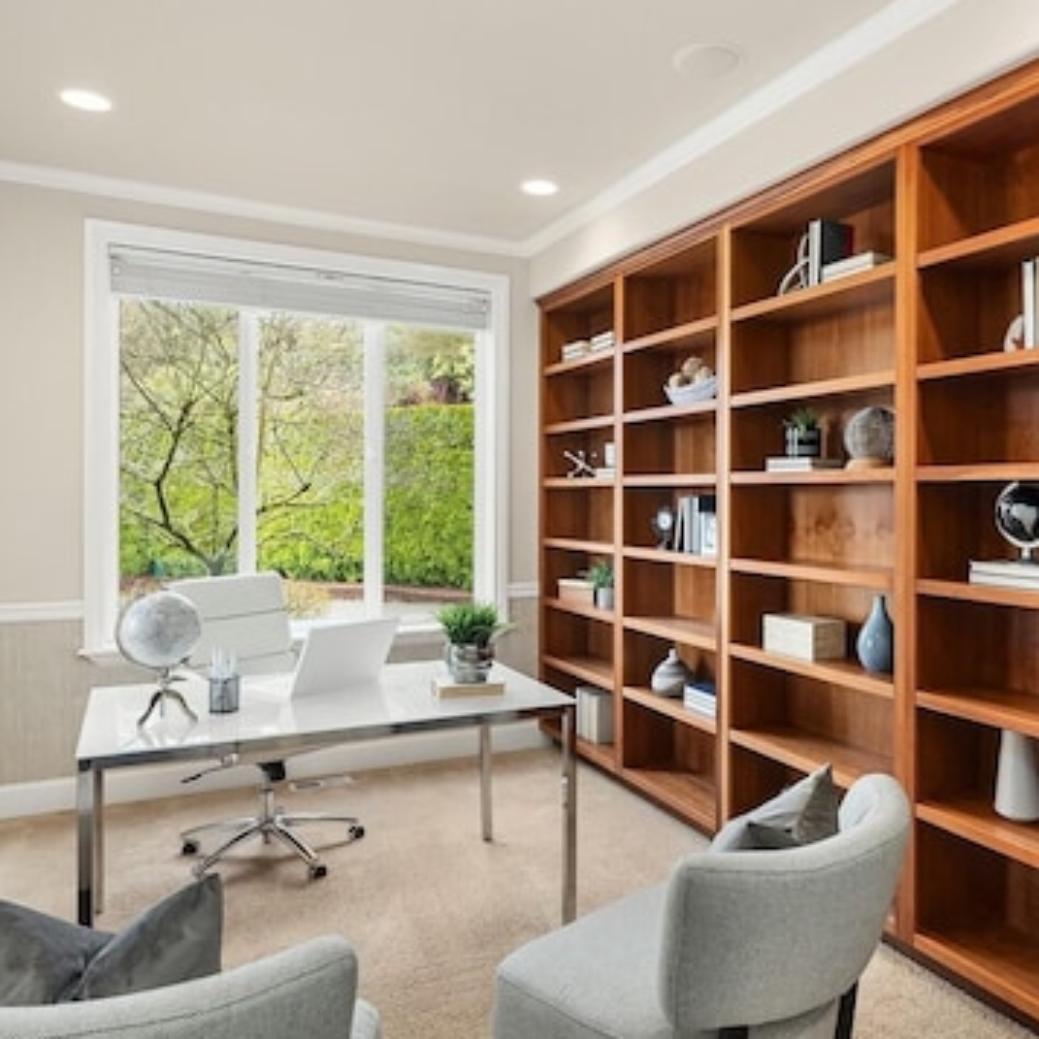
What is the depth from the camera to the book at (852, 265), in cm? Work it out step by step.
Edge pixels: (822, 277), (888, 255)
Physical size across the line of sight ≈ 22.1 cm
Size in pixels = sqrt((888 - 822)^2 + (277 - 255)^2) = 70 px
Focal length ≈ 910 px
Depth = focal length * physical size / size in pixels = 910 * 22.1 / 70 = 287.3 cm
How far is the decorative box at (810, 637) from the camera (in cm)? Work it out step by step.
Edge pixels: (761, 634), (848, 642)
Physical size across the line of sight ≈ 30.0 cm
Size in pixels = sqrt((848 - 761)^2 + (642 - 634)^2) = 87 px
Depth = focal length * physical size / size in pixels = 910 * 30.0 / 87 = 313.8 cm
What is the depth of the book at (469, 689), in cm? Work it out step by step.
Edge pixels: (433, 690), (505, 689)
Physical size across the line of sight ≈ 21.1 cm
Size in pixels = sqrt((505 - 433)^2 + (690 - 689)^2) = 72 px
Depth = focal length * physical size / size in pixels = 910 * 21.1 / 72 = 266.7 cm
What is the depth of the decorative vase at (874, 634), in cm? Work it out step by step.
Edge pixels: (876, 596), (876, 675)
Physical size across the line of sight ≈ 24.5 cm
Size in pixels = 675 - 596 = 79 px
Depth = focal length * physical size / size in pixels = 910 * 24.5 / 79 = 282.2 cm
